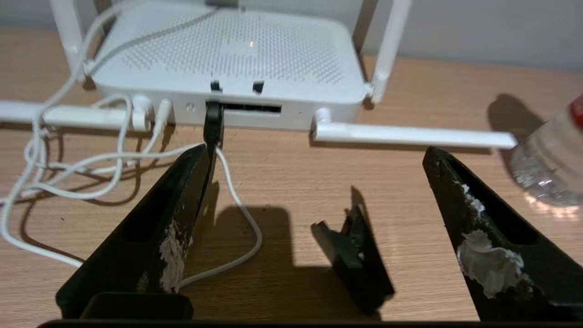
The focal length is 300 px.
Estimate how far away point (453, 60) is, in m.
0.38
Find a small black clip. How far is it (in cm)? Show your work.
Location: (352, 260)
Edges: (342, 227), (382, 304)
Span in pixels = √((382 - 342)² + (304 - 227)²) = 87 px
Physical span ≈ 5.2 cm
Depth = focal length × physical span / span in pixels = 300 × 5.2 / 87 = 17.9 cm
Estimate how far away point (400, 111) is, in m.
0.28
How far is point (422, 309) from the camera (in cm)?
17.4
